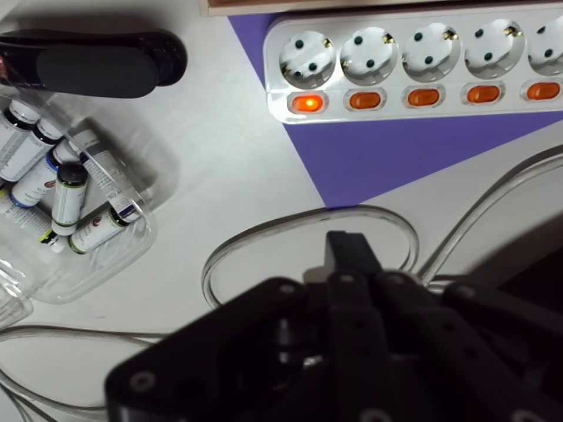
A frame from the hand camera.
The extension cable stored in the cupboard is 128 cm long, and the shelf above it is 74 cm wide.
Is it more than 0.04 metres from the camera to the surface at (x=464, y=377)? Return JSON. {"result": true}
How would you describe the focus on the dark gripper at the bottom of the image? It appears blurry and out of focus.
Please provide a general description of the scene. A pale work surface holds a white power strip with orange switches, lying partly over a purple area. At the left are a clear container of small bottles and a black object, while grey cables curve across the surface. A dark gripper occupies the lower part of the view.
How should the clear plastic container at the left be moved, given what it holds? Keep it level to avoid spilling the bottles.
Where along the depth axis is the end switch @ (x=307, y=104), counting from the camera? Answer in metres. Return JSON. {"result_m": 0.316}
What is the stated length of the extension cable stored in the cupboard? 128 cm
